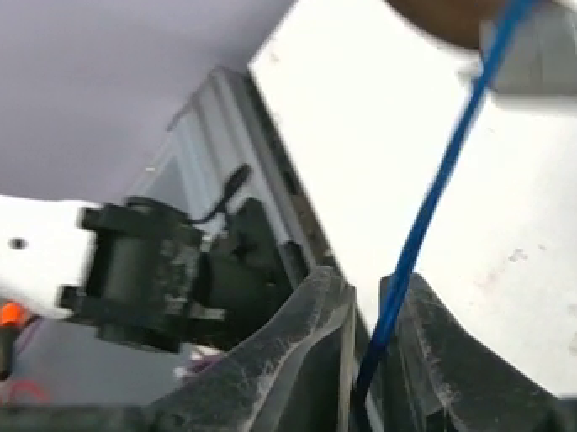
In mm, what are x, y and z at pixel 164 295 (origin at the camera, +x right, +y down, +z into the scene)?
(-73, 47, 450)

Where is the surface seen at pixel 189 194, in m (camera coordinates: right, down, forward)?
(-0.090, -0.021, 0.693)

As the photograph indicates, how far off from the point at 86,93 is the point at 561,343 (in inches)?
20.79

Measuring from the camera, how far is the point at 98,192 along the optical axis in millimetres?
808

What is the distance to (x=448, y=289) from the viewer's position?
42.0 cm

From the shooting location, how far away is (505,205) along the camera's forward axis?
1.324 ft

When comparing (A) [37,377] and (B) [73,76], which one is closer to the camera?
(B) [73,76]

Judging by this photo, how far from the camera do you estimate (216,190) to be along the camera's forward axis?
2.153 feet

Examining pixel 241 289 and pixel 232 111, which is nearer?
pixel 241 289

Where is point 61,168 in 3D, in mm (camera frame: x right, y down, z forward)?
(-228, -49, 775)

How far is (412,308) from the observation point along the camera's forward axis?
116 mm

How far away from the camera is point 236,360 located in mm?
96

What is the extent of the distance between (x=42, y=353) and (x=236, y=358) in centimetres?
80.2

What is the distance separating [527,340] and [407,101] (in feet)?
0.65

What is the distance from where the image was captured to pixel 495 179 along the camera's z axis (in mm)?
414

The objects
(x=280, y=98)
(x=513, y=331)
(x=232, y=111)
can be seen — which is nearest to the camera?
(x=513, y=331)

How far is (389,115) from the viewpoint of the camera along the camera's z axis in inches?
20.02

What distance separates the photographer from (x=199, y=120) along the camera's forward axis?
724 mm

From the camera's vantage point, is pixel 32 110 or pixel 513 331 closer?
pixel 513 331

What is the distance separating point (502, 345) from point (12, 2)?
0.50 meters

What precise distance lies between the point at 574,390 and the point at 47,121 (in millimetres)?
569

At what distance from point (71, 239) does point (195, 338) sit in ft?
0.35

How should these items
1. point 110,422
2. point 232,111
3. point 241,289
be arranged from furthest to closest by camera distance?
point 232,111 > point 241,289 > point 110,422
